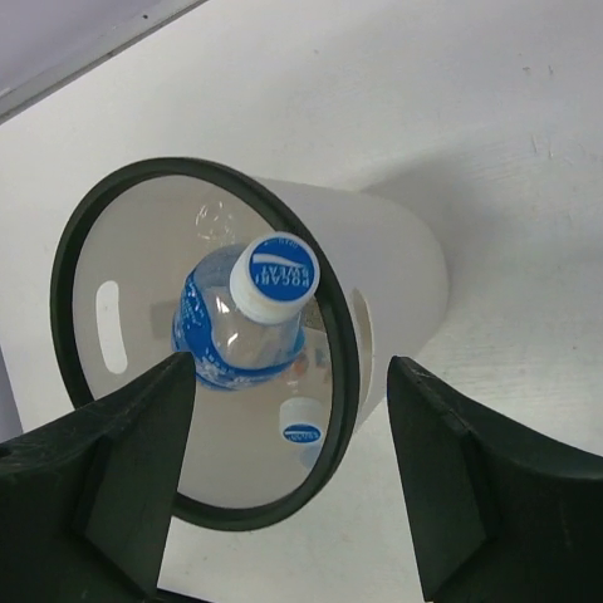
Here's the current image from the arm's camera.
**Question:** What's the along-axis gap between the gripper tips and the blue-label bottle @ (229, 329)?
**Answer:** I'd say 0.041 m.

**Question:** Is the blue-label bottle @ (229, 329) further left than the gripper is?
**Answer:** yep

